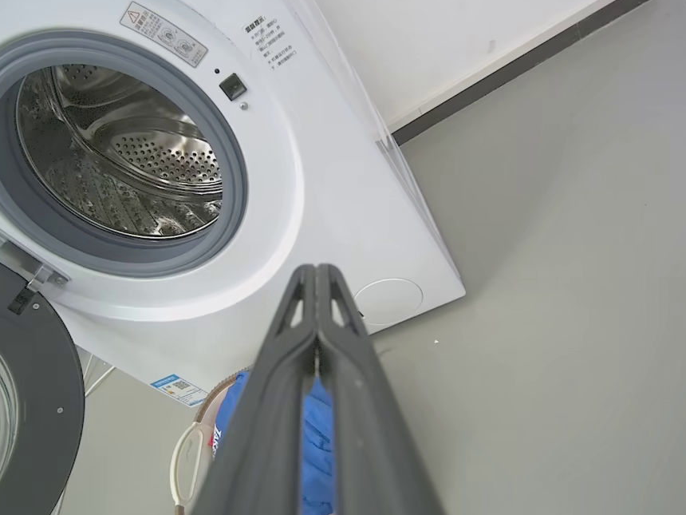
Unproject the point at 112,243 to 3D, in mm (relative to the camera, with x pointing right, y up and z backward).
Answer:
(-369, 23, -598)

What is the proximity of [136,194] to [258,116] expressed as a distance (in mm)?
571

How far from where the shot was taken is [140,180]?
87.7 centimetres

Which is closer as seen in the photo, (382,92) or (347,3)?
(347,3)

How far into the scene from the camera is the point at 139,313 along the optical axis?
0.62m

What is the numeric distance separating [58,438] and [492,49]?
3.815ft

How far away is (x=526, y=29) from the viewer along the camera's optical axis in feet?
3.10

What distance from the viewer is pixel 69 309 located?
23.59 inches

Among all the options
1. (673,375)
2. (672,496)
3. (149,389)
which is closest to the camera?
(672,496)

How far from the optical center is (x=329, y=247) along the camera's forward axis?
55.3 centimetres

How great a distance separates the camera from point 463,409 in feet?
1.88

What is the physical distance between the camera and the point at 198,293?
61.0 cm

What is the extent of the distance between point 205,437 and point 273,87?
0.52m

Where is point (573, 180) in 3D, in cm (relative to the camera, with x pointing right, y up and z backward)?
(40.7, 13.7, -73.2)

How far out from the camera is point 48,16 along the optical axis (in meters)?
0.35

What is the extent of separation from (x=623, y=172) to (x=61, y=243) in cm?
89.9

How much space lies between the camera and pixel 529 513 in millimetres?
460

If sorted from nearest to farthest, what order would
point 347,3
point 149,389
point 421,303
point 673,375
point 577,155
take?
point 673,375
point 421,303
point 577,155
point 347,3
point 149,389

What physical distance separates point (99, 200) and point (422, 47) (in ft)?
2.67

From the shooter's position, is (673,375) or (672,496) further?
(673,375)

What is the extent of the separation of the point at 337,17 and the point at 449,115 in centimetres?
38.2

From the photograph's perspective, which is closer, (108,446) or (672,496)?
(672,496)

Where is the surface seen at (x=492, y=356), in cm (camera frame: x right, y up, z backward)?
(21.8, -14.6, -60.3)
